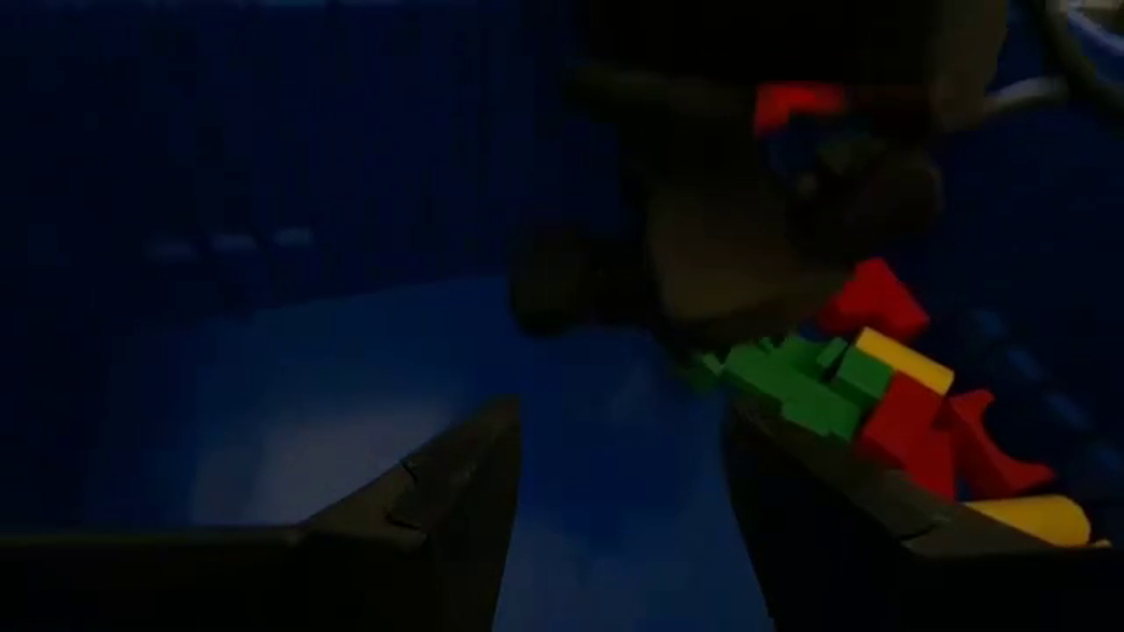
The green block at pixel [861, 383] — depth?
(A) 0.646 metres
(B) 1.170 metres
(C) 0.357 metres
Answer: C
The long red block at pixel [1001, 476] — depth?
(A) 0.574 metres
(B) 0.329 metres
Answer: B
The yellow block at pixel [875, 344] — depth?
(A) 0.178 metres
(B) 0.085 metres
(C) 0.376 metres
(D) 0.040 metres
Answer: C
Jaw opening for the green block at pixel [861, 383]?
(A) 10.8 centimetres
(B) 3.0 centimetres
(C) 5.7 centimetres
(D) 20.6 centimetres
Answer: B
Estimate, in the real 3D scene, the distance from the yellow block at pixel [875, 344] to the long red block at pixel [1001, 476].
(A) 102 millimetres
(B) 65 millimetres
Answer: A
